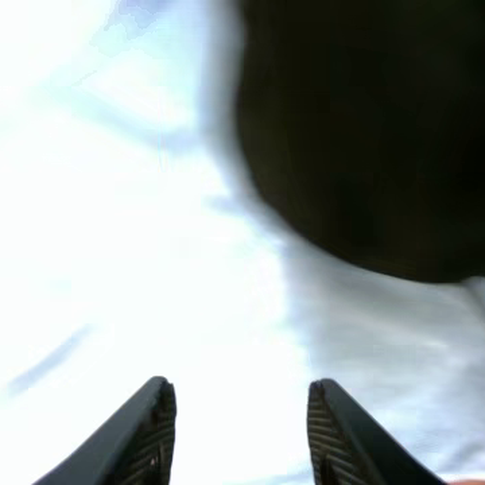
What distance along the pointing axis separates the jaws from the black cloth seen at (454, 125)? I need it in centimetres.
around 5.2 cm
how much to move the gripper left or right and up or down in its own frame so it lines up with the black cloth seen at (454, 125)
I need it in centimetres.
right 6.0 cm / up 5.0 cm
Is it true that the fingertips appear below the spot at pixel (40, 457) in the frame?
no
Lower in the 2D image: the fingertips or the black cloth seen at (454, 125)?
the fingertips
